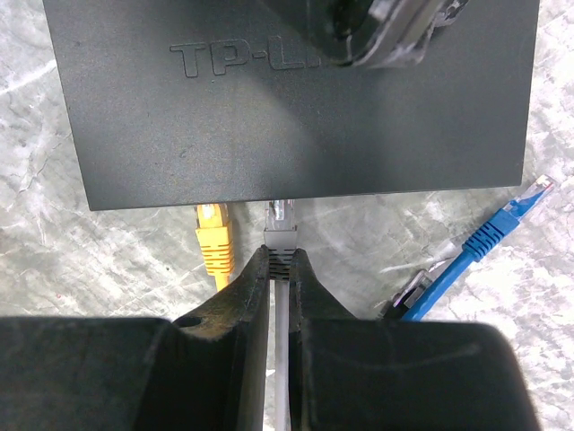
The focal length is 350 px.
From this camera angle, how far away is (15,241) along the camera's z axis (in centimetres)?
16.7

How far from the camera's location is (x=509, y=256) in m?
0.158

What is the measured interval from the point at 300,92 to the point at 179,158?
4.7 cm

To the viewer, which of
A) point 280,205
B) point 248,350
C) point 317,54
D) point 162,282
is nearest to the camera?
point 248,350

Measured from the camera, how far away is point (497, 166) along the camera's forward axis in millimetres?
121

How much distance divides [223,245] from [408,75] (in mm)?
92

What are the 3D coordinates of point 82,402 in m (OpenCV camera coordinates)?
(-0.018, 0.016, 0.030)

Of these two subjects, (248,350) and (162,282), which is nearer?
(248,350)

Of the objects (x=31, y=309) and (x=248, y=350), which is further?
(x=31, y=309)

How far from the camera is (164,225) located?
161mm

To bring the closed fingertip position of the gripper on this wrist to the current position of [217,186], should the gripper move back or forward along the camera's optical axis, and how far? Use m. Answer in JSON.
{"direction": "back", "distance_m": 0.024}

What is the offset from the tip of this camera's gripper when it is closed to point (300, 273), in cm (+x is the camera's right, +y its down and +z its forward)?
(0.8, 0.0, -3.8)

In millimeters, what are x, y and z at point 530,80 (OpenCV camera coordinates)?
(76, -43, 113)

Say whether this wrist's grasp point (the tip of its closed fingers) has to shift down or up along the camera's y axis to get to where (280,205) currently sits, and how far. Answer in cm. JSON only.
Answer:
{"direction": "up", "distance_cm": 2.2}

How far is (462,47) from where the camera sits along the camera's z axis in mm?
111

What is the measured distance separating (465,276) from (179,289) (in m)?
0.135

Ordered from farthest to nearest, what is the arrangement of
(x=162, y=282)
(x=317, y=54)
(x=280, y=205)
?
(x=162, y=282) > (x=280, y=205) > (x=317, y=54)

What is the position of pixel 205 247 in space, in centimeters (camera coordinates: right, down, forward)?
(-3.6, 1.4, 14.4)

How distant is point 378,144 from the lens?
0.393 ft

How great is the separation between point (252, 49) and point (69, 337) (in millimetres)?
103

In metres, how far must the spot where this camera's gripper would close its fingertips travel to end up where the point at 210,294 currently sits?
0.046

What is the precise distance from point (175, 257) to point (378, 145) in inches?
4.15

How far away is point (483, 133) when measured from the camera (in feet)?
0.386

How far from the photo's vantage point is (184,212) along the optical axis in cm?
15.9

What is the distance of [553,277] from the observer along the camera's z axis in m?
0.160

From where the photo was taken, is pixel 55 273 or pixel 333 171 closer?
pixel 333 171
